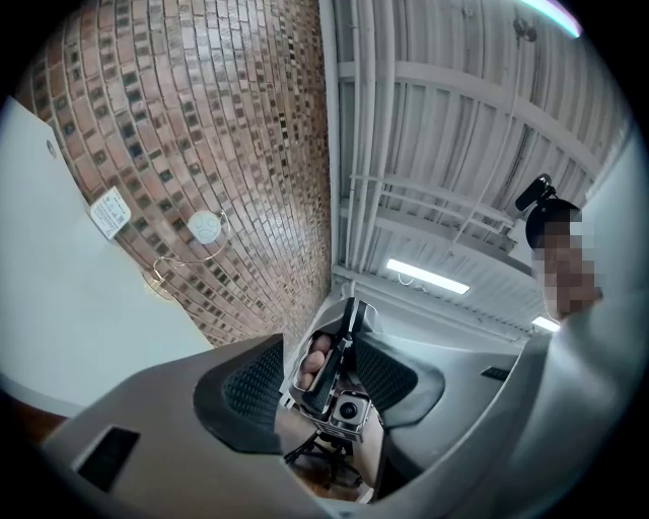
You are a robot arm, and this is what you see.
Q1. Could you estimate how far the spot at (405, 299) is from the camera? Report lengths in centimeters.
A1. About 269.1 centimeters.

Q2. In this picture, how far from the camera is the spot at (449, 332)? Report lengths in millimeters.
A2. The camera is 2478 millimeters from the spot at (449, 332).

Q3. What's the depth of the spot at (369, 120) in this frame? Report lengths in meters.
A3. It's about 1.044 meters away.

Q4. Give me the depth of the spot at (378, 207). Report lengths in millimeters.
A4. It's 2118 millimeters away.

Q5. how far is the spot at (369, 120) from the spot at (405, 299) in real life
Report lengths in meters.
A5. They're about 2.871 meters apart.

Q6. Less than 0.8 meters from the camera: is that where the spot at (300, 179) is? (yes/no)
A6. no

